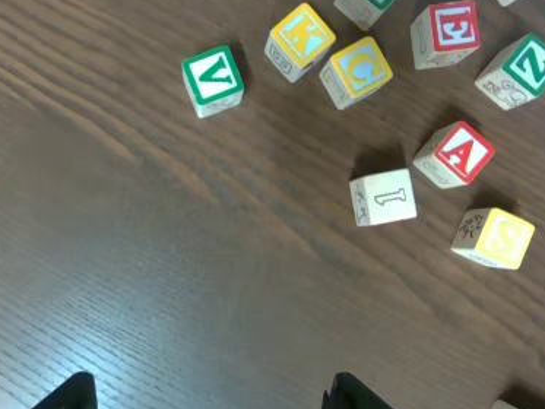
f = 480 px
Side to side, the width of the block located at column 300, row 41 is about 4 cm.
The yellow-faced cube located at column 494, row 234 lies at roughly 29 cm from the camera.
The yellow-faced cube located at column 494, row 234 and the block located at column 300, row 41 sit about 17 cm from each other.
